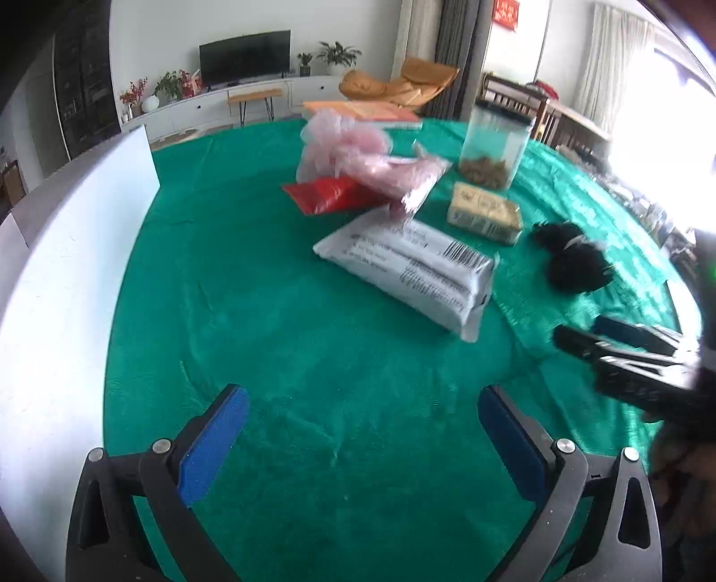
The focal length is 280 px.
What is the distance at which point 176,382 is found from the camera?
139 mm

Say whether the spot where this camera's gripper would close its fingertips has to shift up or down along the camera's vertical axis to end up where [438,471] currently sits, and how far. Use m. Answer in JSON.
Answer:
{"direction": "down", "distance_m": 0.053}

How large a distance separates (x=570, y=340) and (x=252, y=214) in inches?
11.14

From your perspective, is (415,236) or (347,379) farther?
(415,236)

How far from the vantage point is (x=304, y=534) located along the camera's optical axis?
0.099 metres

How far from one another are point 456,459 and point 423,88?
2.357 meters

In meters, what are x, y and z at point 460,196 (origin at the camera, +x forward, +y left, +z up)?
(0.243, -0.098, 0.108)

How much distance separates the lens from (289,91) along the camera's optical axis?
6.391 feet

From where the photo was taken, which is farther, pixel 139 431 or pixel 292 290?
pixel 292 290

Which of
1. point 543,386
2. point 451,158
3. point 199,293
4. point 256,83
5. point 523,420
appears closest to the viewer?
point 523,420

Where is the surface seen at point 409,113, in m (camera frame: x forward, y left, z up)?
(0.458, -0.099, 0.397)

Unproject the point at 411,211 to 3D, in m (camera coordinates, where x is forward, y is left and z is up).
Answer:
(0.200, -0.039, 0.073)

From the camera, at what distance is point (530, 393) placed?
152 mm

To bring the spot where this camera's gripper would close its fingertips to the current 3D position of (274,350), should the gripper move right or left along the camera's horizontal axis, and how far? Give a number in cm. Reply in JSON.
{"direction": "left", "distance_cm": 5.2}

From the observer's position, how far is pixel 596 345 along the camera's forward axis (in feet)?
0.395

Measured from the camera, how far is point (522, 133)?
0.801 ft

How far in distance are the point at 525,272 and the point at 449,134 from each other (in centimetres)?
39.8

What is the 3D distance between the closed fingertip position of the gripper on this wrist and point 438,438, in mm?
57

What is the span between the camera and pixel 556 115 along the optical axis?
6.401 feet

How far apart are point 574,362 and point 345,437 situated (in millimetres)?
181

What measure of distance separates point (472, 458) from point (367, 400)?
7.0cm

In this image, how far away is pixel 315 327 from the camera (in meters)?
0.172

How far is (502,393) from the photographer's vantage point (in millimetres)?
95

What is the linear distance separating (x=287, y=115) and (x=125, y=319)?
2.720 metres

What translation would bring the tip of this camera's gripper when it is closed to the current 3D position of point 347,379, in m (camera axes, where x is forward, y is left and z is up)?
(0.023, 0.008, -0.006)

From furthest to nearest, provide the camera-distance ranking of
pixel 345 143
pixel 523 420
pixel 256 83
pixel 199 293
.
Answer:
pixel 256 83 → pixel 345 143 → pixel 199 293 → pixel 523 420

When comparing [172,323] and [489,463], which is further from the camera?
[172,323]
